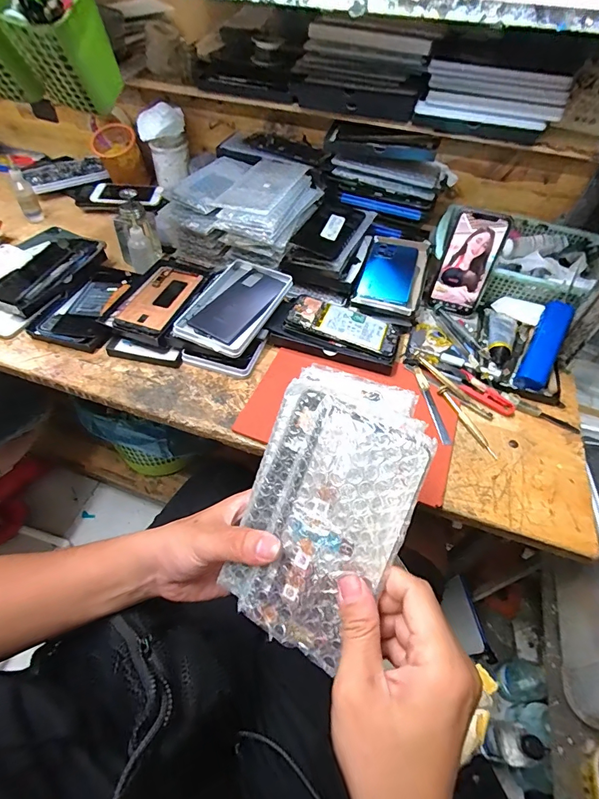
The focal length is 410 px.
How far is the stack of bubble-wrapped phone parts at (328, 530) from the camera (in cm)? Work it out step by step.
Edge pixels: (374, 382), (281, 644)
Actual size parallel to the image plane: about 19.1 cm
Size in the image = sqrt((374 - 281)^2 + (644 - 382)^2) = 278 px
Distance from the camera = focal length * actual size / size in the image = 410 * 19.1 / 278 = 28.2 cm
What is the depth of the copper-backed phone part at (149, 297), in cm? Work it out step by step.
Edge pixels: (106, 323), (203, 277)
Actual size parallel to the image plane: about 16.3 cm
Size in the image = sqrt((203 - 106)^2 + (323 - 277)^2) = 107 px
Distance from the camera = focal length * actual size / size in the image = 410 * 16.3 / 107 = 62.5 cm
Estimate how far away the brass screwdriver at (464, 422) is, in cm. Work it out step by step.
Edge pixels: (440, 387), (495, 459)
Actual size parallel to the image plane: about 11.6 cm
Size in the image = sqrt((495 - 440)^2 + (459 - 387)^2) = 91 px
Distance from the camera = focal length * actual size / size in the image = 410 * 11.6 / 91 = 52.3 cm
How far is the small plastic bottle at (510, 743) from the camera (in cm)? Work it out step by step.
Edge pixels: (485, 735), (545, 757)
Actual size parallel to the image plane: about 10.8 cm
Size in the image = sqrt((545 - 485)^2 + (757 - 735)^2) = 64 px
Distance from the camera = focal length * actual size / size in the image = 410 * 10.8 / 64 = 69.2 cm
